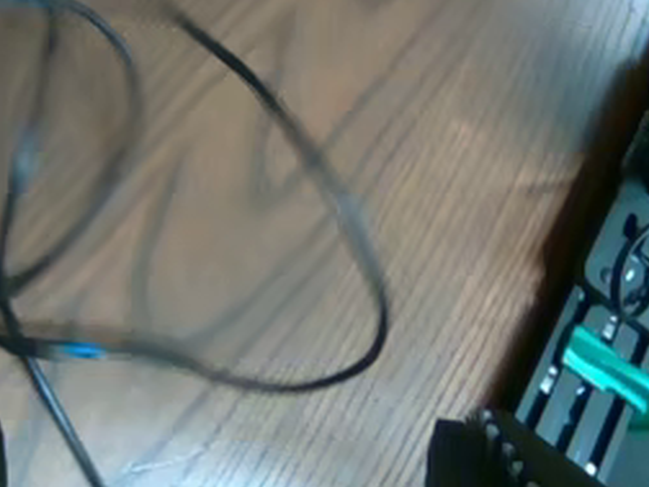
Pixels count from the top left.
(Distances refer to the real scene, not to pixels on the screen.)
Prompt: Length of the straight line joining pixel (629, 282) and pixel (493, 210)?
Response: 7.9 cm

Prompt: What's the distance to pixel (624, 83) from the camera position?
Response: 54.2 cm

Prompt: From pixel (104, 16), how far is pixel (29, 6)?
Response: 3.8 cm

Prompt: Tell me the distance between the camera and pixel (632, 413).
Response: 46.6 cm

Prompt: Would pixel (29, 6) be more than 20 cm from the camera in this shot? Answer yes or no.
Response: Yes

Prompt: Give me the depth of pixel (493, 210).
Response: 48.3 cm

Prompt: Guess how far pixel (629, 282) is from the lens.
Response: 47.2 cm

